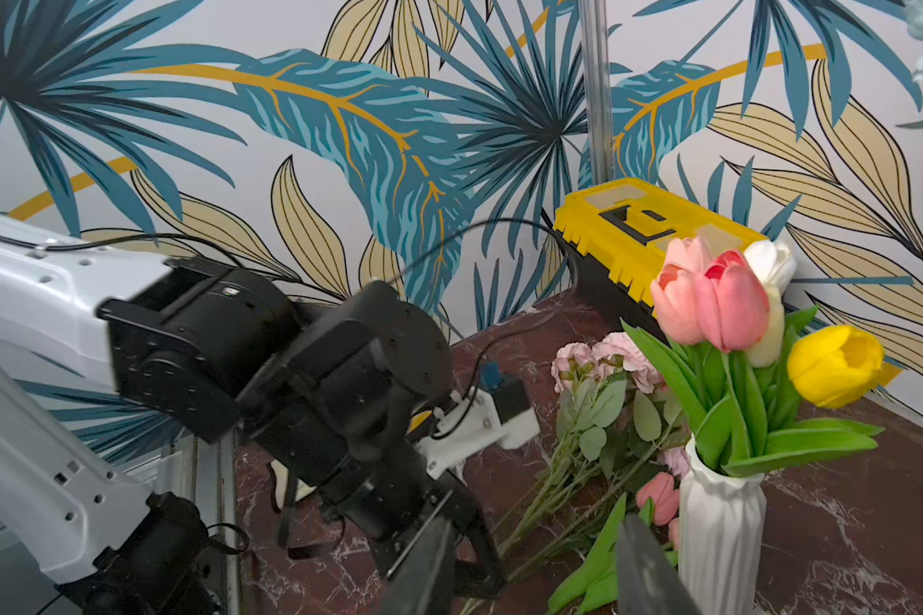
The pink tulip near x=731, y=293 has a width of 0.035 m.
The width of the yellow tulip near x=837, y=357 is 0.045 m.
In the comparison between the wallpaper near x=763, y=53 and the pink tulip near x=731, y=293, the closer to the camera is the pink tulip.
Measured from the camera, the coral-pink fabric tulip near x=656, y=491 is 0.462 m away.
